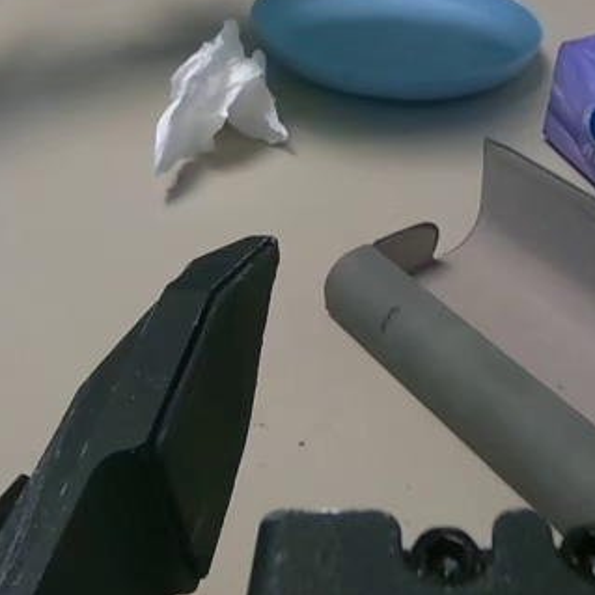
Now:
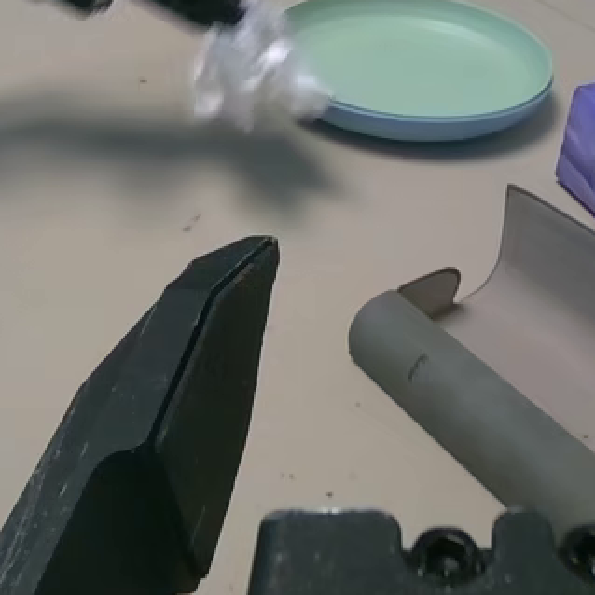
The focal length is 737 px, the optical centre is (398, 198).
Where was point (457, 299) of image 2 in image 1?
[437, 255]
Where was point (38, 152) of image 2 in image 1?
[21, 116]
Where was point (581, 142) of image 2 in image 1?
[565, 99]
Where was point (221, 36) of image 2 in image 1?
moved
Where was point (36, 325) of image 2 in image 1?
[14, 284]
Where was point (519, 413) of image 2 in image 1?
[489, 362]
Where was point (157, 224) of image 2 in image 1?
[138, 185]
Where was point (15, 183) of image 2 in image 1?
out of view
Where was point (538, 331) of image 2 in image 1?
[516, 285]
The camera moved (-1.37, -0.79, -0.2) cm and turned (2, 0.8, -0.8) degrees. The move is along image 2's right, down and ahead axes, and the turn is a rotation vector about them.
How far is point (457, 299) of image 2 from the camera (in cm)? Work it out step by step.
In image 1: (437, 255)
Lens distortion: small
Without the rotation = (437, 255) rotated by (-2, -0.8, 0.8) degrees = (426, 281)
Disparity in x = 426 − 457 = -31 px
Pixels from centre = 426 − 398 = 28 px
Depth = (focal length × move right − pixels from centre × move ahead) ÷ disparity = (737 × (-1.37) − 28 × (-0.2)) ÷ (-31) = (-1009.69 − (-5.6)) ÷ (-31) = -1004.09 ÷ (-31) = 32.4 cm
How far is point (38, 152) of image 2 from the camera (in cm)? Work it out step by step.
In image 1: (21, 116)
Lens distortion: small
Without the rotation = (21, 116) rotated by (-2, -0.8, 0.8) degrees = (10, 136)
Disparity in x = 10 − 38 = -28 px
Pixels from centre = 10 − 398 = -388 px
Depth = (focal length × move right − pixels from centre × move ahead) ÷ disparity = (737 × (-1.37) − (-388) × (-0.2)) ÷ (-28) = (-1009.69 − 77.6) ÷ (-28) = -1087.29 ÷ (-28) = 38.8 cm
